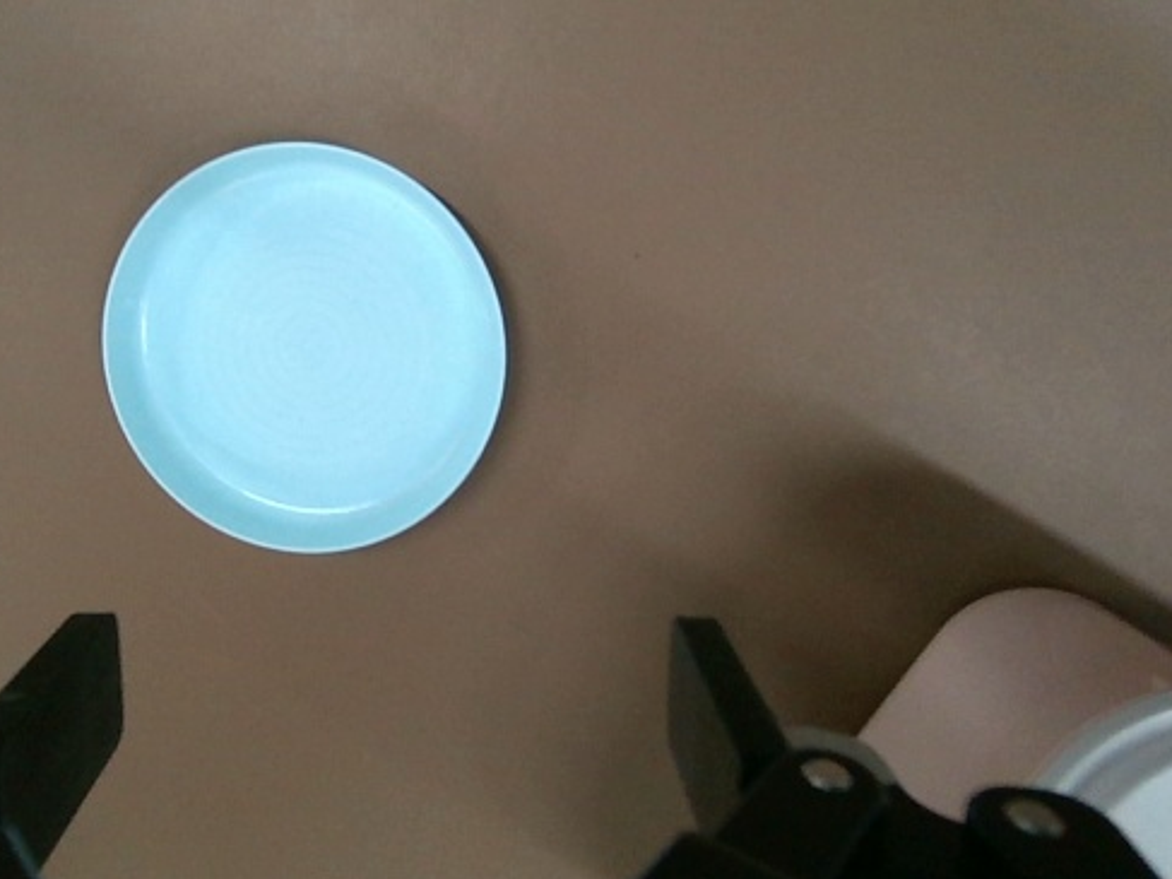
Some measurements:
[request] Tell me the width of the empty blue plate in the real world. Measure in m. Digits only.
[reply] 0.187
